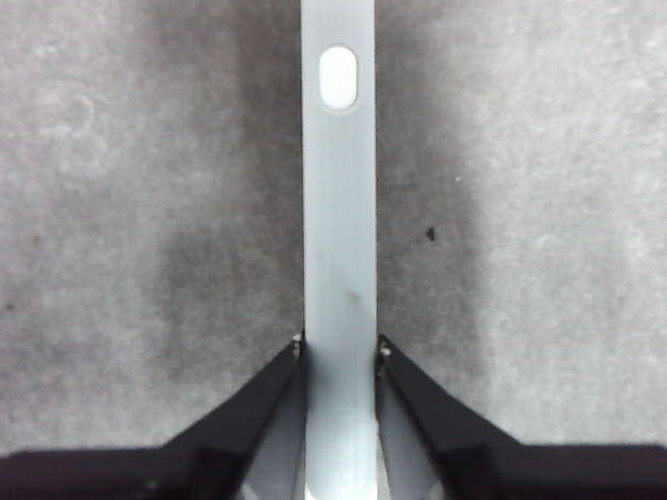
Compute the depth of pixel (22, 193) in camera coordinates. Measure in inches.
5.5 in
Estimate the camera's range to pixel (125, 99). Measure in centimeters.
14.3 cm
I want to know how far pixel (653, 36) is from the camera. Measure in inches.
6.3 in
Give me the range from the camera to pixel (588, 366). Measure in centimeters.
14.6 cm
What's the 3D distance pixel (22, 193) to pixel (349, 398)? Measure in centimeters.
10.7 cm
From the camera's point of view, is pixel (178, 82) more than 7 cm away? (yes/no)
Yes
